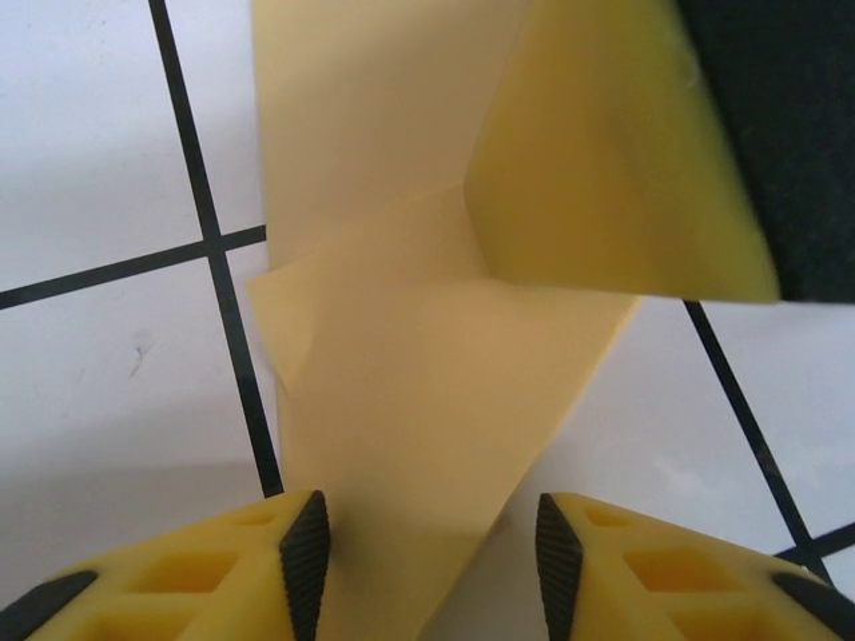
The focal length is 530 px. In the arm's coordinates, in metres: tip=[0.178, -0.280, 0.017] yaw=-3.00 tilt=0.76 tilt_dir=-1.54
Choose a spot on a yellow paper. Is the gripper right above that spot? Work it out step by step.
Yellow paper: at (432, 374)
Spot straight below the gripper: (427, 513)
Offset right in the picture ~ 0.001 m
Offset up in the picture ~ 0.027 m
Picture right, in the arm's axes = (cos(yaw), sin(yaw)) = (cos(-3.00), sin(-3.00)) = (-0.990, -0.141)
Picture up, in the arm's axes = (-sin(yaw), cos(yaw)) = (0.141, -0.990)
Move = offset right * picture right + offset up * picture up = 0.001 * (-0.990, -0.141) + 0.027 * (0.141, -0.990) = (0.003, -0.027) m
New position = tip + move = (0.178, -0.280) + (0.003, -0.027) = (0.181, -0.307) m
Distance to move = sqrt(0.003**2 + (-0.027)**2) = 0.027 m
Lined up (within 0.02 m)? 0.027 >= 0.02, so no
